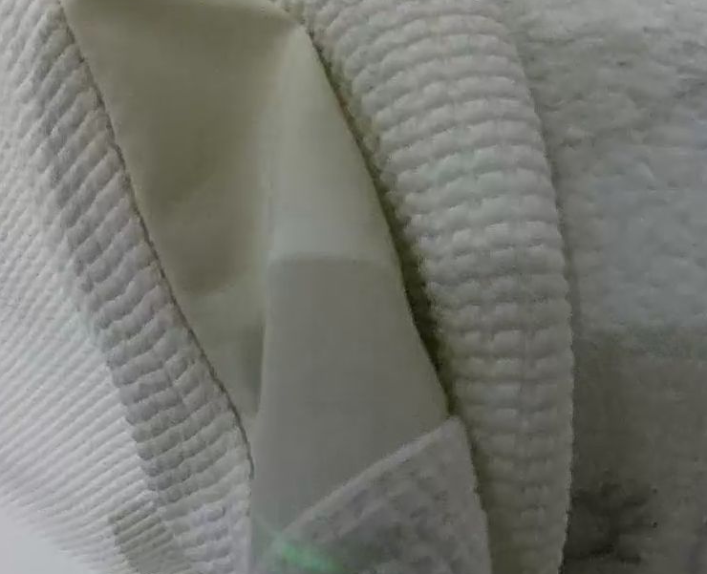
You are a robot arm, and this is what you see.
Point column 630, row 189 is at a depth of 109 mm.
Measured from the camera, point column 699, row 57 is 100 mm away.
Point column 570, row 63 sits 112 mm from the camera.
